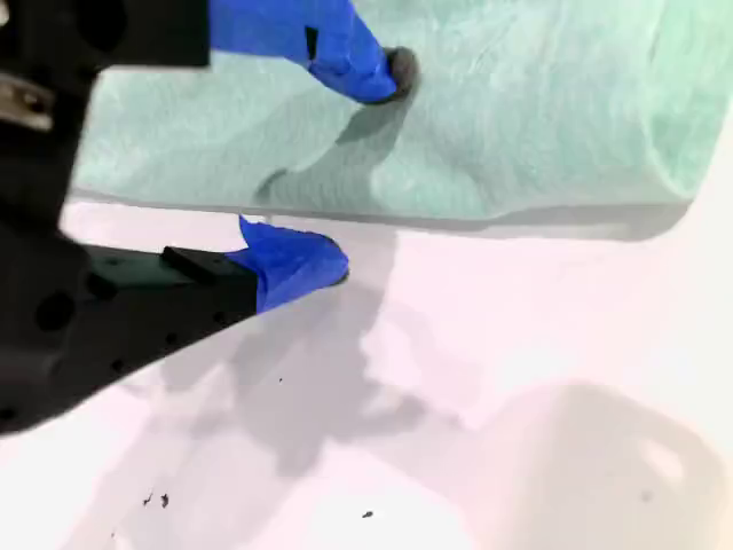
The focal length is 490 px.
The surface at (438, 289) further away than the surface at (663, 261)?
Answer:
Yes
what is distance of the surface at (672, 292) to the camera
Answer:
~115 mm
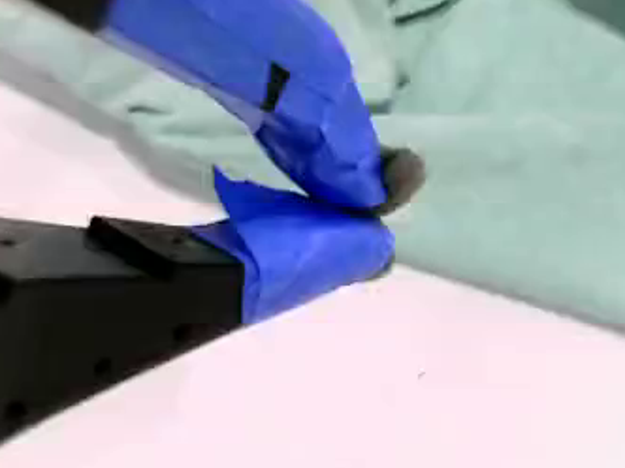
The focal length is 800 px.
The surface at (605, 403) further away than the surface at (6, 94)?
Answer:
No
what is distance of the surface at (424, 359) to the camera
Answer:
~205 mm
